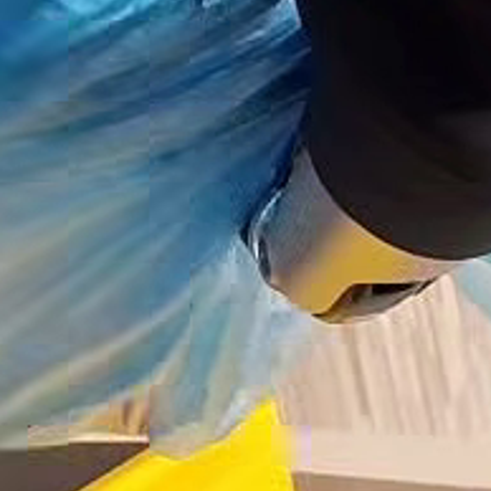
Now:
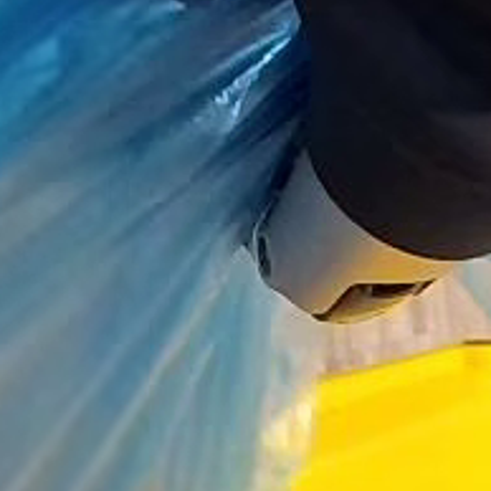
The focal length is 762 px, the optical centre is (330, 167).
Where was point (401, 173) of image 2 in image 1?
on the gripper
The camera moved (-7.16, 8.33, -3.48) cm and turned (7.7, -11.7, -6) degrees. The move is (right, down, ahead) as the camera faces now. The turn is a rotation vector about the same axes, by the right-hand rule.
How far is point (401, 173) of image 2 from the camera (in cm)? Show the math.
Match in image 1: it moves with the camera, so can't triangulate
Estimated depth ≈ 7.6 cm
